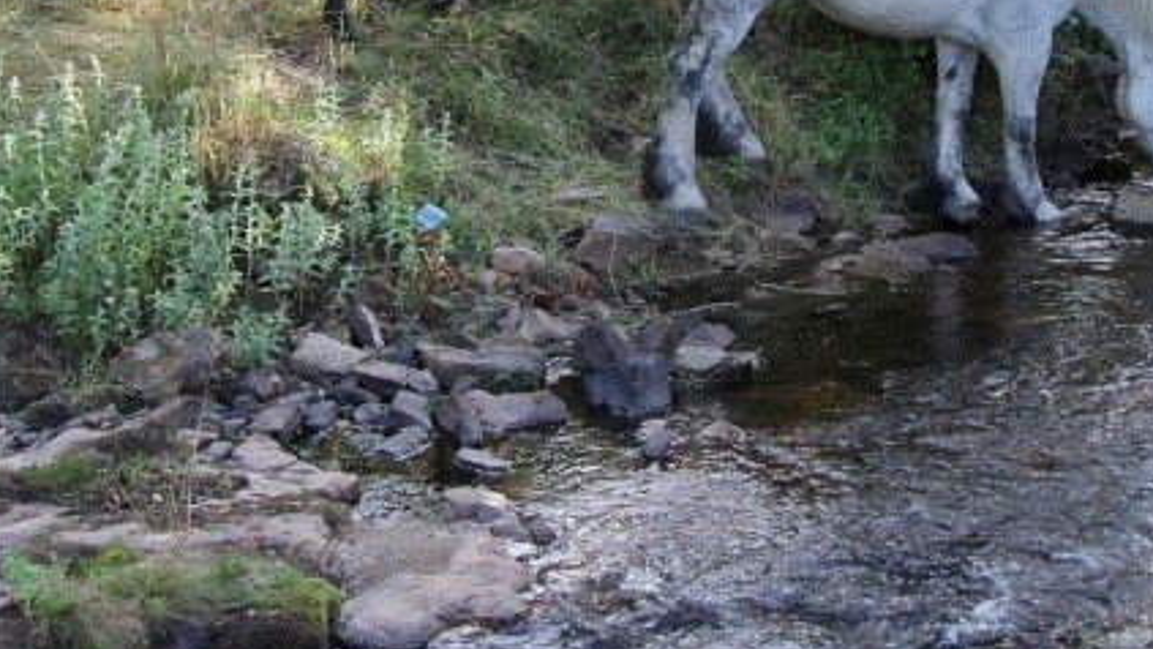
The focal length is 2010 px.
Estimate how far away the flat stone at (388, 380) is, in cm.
671.9
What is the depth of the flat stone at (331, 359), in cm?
679.3
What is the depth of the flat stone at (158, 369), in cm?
650.8
